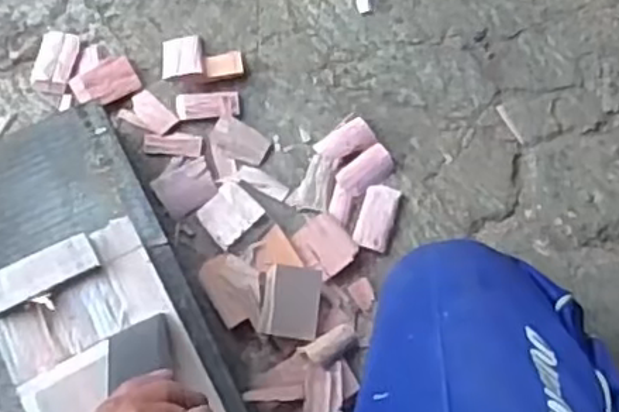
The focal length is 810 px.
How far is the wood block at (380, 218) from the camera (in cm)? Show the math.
Endpoints: (387, 186), (367, 249)
Physical size ~ 5.6 cm
Size in the image = sqrt((387 - 367)**2 + (249 - 186)**2) = 66 px
Depth = focal length * physical size / size in the image = 810 * 5.6 / 66 = 68.7 cm
